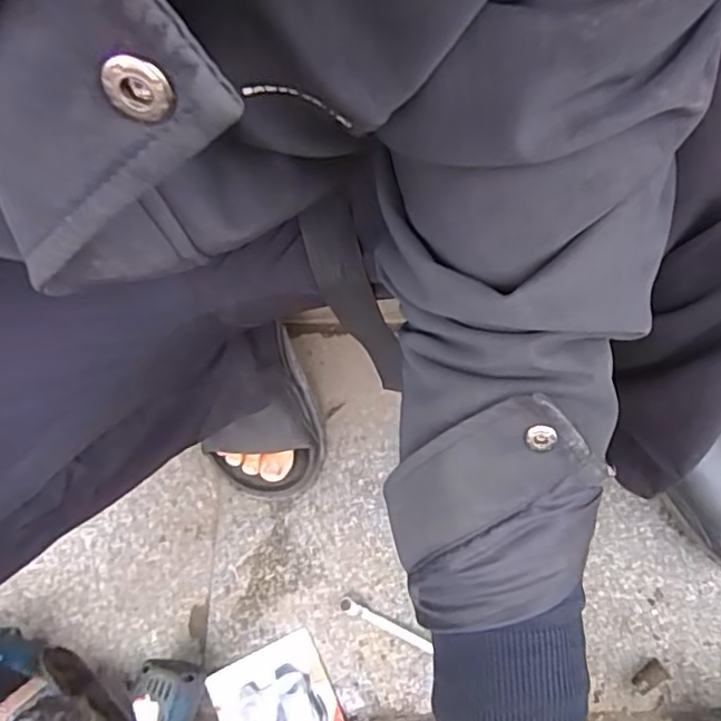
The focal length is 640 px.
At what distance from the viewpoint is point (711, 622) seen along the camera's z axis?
0.544 meters

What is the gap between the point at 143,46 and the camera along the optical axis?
147mm

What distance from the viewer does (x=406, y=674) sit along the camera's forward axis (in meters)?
0.584

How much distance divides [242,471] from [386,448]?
146mm

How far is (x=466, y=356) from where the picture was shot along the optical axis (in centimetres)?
27.5

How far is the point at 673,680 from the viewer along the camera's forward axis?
531 mm

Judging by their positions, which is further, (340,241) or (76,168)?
(340,241)

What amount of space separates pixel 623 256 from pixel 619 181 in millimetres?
31

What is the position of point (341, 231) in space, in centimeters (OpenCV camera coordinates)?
(-0.5, -7.0, 38.4)

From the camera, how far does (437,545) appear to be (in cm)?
28.3

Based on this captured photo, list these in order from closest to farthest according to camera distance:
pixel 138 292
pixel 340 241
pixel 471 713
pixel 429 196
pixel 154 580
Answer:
pixel 429 196, pixel 471 713, pixel 340 241, pixel 138 292, pixel 154 580

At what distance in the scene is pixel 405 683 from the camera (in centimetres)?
58.1

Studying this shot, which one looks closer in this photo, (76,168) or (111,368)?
(76,168)

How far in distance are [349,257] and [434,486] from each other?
163mm

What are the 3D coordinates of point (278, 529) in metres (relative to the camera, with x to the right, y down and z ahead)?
(-0.078, 0.179, 0.666)

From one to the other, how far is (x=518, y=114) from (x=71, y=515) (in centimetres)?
38.5

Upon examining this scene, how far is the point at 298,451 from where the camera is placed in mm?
666

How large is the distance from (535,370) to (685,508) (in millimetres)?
389

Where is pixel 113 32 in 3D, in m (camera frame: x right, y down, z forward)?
(-0.045, -0.061, 0.146)

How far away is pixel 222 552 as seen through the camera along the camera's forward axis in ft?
2.197

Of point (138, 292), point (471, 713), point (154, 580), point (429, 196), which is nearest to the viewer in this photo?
point (429, 196)

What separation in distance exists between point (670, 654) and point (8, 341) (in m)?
0.585
